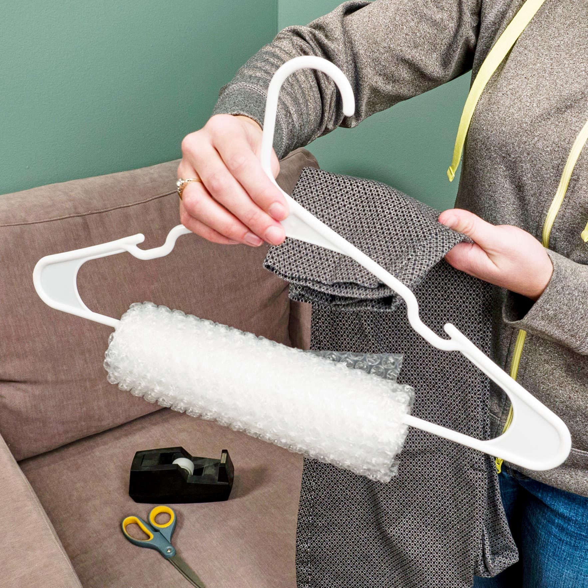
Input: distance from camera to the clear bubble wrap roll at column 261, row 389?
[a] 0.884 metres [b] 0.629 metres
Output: [b]
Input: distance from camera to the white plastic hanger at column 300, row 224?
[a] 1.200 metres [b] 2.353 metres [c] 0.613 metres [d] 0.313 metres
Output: [c]
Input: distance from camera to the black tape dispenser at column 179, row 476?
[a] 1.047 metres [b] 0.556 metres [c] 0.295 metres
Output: [a]
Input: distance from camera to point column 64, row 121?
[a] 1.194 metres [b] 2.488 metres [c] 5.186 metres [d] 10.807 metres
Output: [a]
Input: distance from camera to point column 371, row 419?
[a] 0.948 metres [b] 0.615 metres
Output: [b]
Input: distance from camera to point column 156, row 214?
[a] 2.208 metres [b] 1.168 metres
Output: [b]
